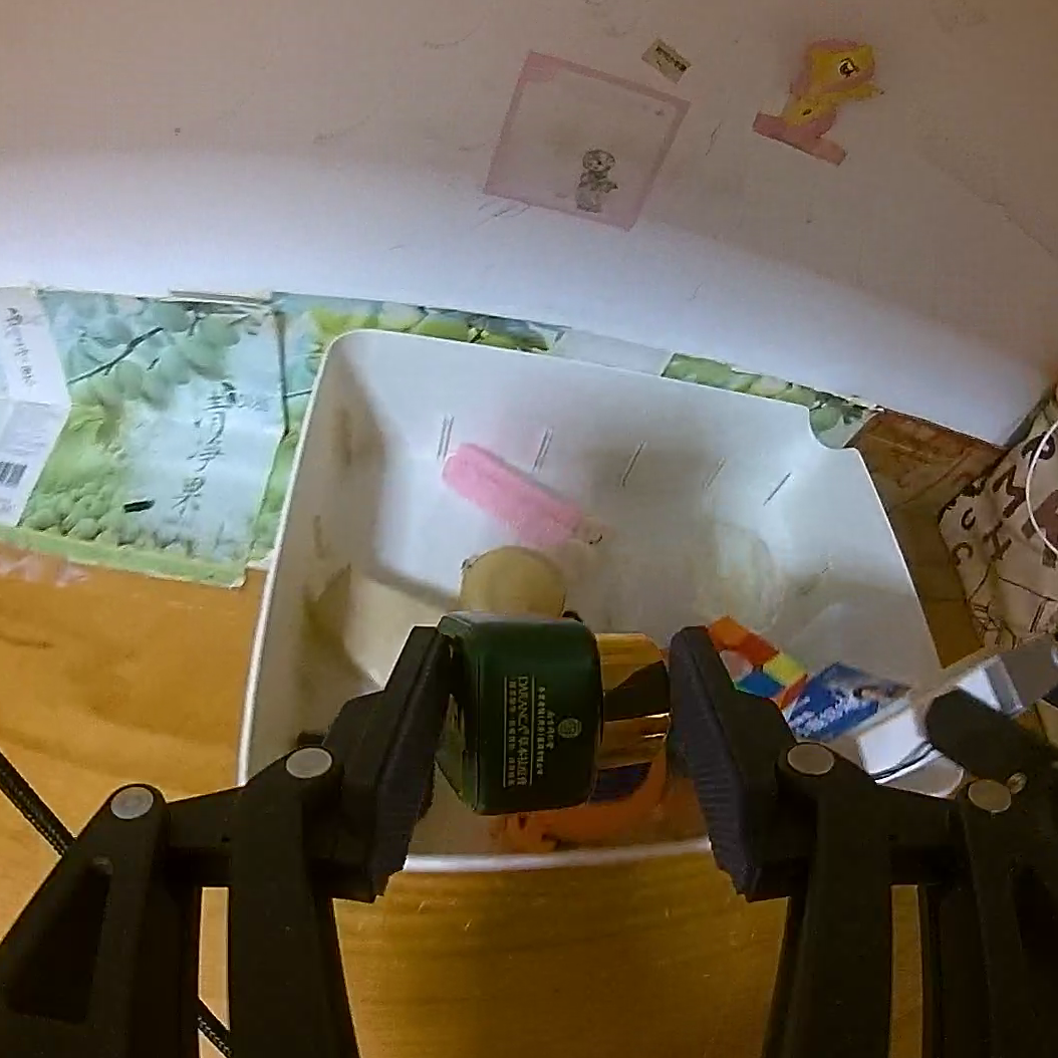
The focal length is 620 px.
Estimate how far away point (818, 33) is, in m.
0.189
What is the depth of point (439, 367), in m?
0.315
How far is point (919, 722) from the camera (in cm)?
14.8
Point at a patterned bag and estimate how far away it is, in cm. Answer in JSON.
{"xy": [1055, 538], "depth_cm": 33.9}
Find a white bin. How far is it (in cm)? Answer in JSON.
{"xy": [292, 517], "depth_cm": 22.8}
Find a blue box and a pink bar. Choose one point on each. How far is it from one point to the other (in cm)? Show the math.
Blue box: pixel (838, 699), depth ≈ 24.1 cm
Pink bar: pixel (512, 487), depth ≈ 34.7 cm
Gap in the image plane ≈ 17.6 cm
Depth gap = 34.7 − 24.1 = 10.6 cm
Straight-line distance = √(gap in the image plane² + depth gap²) = √(17.6² + 10.6²) = 20.5 cm
